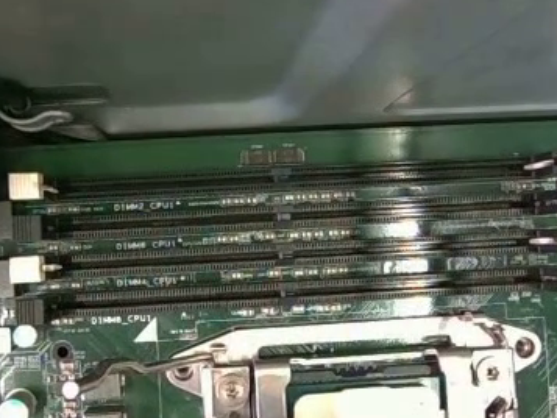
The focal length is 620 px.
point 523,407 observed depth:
7.0 inches
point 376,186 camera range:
6.8 inches
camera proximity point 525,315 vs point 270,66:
point 270,66
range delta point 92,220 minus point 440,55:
1.3 inches
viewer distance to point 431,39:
4.5 inches
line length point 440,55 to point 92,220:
3.7 inches
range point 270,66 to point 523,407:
4.7 inches
